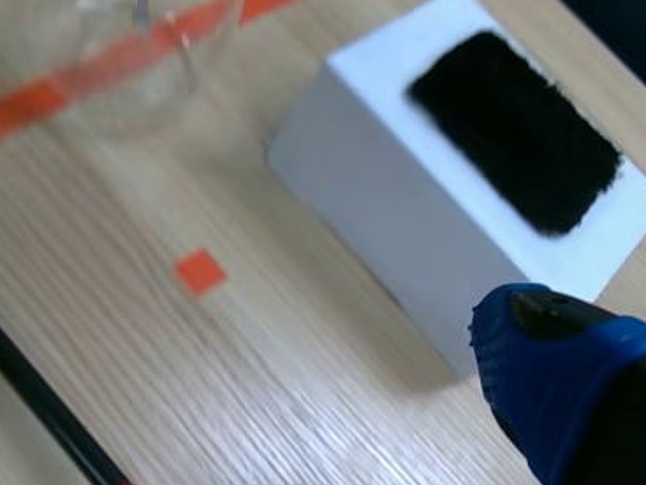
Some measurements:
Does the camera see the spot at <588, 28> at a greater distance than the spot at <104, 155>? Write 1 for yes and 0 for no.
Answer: 1
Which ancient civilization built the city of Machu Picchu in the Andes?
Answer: Machu Picchu was built by the Inca civilization in the fifteenth century.
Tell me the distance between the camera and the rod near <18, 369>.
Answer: ~9.8 inches
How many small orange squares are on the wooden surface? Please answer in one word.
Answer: One
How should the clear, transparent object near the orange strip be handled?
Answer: It should be gripped gently and steadily, as it may be fragile.
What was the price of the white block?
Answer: The price of the white block cannot be determined from the photo.
